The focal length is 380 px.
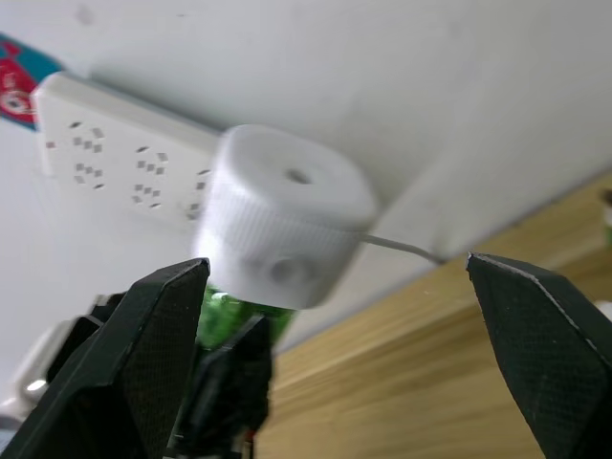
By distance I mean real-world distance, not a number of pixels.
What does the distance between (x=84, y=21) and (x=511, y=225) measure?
1.189 feet

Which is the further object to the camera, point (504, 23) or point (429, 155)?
point (429, 155)

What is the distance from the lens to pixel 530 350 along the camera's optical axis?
7.5 centimetres

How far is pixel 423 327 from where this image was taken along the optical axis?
1.242 feet

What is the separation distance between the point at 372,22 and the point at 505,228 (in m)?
0.23

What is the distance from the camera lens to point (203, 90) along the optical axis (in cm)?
24.6

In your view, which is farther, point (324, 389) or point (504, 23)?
point (324, 389)

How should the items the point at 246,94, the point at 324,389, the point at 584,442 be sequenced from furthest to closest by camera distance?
the point at 324,389, the point at 246,94, the point at 584,442

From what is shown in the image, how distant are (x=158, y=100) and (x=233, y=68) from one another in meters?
0.06

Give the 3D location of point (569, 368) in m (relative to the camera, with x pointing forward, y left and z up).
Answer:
(0.064, -0.046, -0.024)

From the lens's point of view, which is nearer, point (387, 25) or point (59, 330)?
point (59, 330)

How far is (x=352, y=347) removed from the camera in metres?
0.45

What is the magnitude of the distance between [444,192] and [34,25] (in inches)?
12.01

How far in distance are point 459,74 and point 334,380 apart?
366 millimetres

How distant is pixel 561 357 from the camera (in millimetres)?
66

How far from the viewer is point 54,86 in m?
0.21

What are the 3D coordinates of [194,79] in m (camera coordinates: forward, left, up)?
(0.240, 0.072, 0.096)

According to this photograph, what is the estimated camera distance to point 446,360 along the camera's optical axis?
339 mm

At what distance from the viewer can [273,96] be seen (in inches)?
9.74

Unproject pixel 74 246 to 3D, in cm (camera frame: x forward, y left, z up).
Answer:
(39.4, 24.8, -1.9)

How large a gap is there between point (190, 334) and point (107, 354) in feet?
0.10

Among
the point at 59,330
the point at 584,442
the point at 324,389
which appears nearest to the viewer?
the point at 584,442

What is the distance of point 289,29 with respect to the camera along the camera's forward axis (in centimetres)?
21.3
